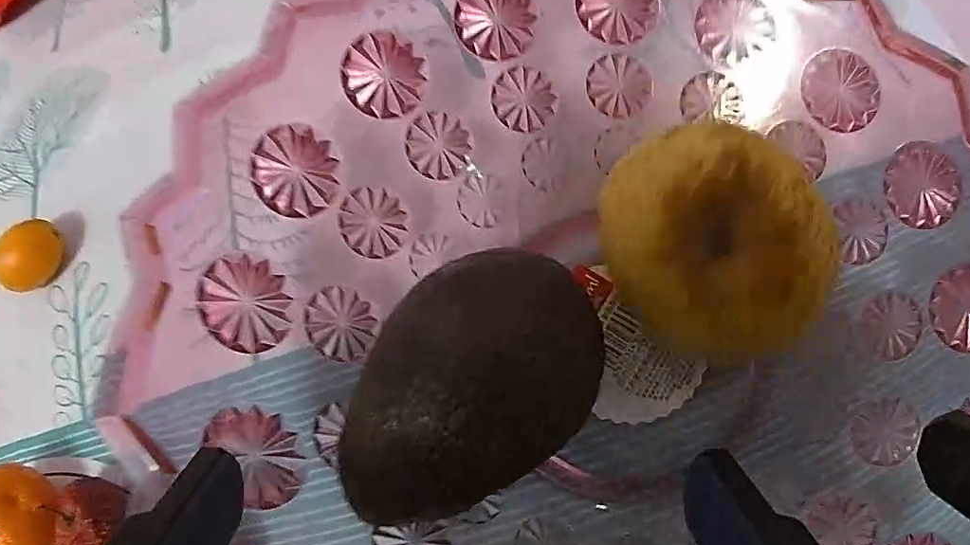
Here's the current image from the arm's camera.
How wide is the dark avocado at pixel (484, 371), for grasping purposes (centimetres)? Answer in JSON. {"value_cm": 7.0}
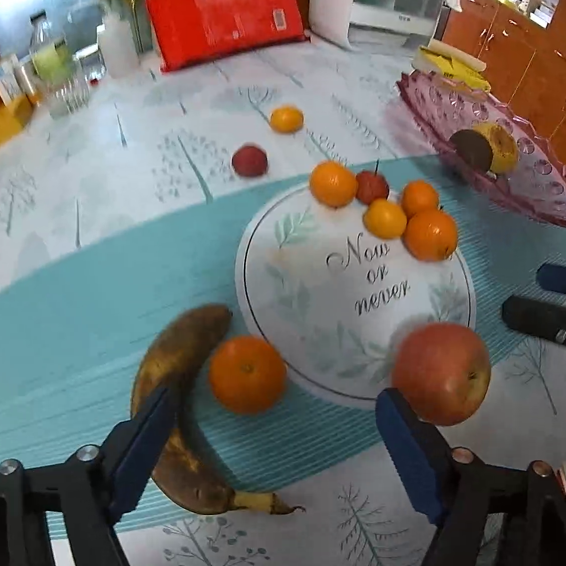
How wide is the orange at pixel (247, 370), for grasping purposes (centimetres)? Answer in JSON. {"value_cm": 4.3}
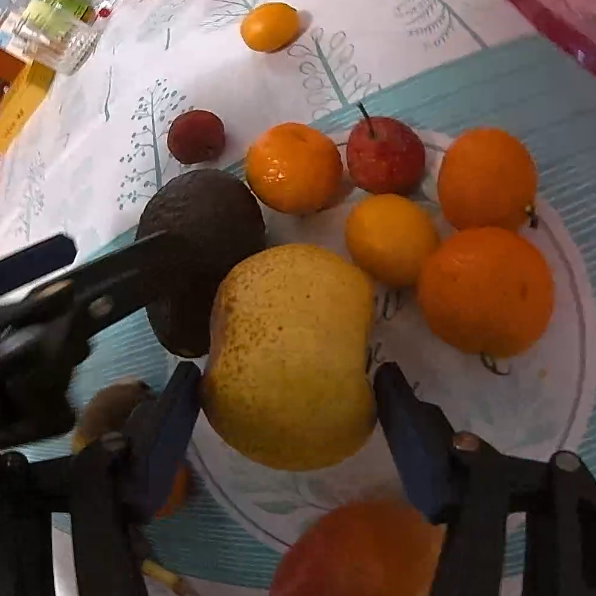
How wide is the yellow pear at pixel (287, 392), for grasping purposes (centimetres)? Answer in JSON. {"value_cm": 4.7}
